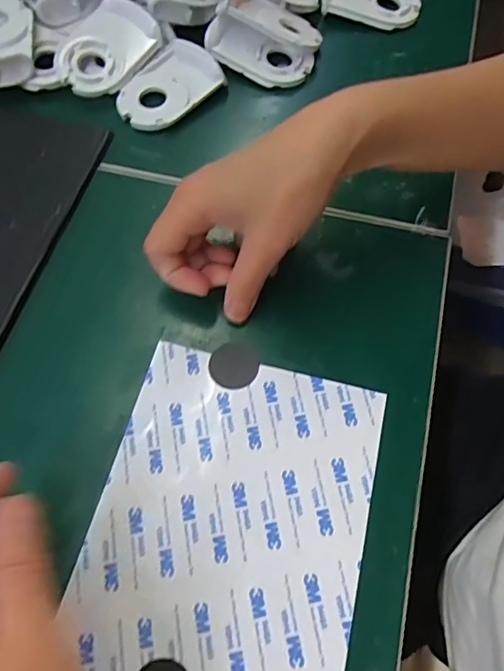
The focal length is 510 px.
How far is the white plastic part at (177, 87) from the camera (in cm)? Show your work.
Edges: (131, 127), (209, 54)
True size ≈ 8.1 cm
Apparent size = √((209 − 131)² + (127 − 54)²) = 107 px
Depth = focal length × true size ÷ apparent size = 510 × 8.1 ÷ 107 = 38.6 cm
